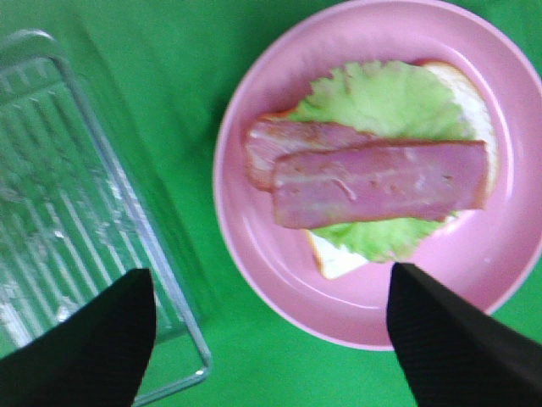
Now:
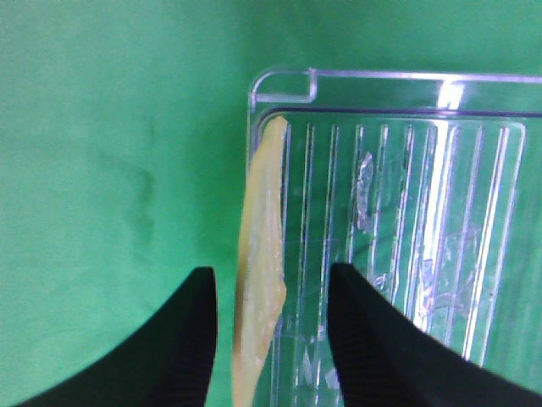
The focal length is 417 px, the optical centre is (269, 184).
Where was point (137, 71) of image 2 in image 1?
out of view
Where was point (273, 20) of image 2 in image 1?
out of view
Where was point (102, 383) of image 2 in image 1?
on the gripper
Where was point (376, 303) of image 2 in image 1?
on the gripper
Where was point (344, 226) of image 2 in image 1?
out of view
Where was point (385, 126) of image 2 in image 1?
out of view
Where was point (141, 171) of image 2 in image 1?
out of view
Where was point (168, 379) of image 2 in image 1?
on the gripper
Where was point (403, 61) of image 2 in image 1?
out of view
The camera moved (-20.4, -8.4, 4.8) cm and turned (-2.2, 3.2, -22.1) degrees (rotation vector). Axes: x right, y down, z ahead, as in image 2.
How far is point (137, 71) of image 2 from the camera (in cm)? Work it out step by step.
Same point in image 1: out of view, so can't triangulate
Depth ≈ 17.6 cm
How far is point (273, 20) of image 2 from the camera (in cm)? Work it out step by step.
Same point in image 1: out of view, so can't triangulate
Depth ≈ 17.4 cm
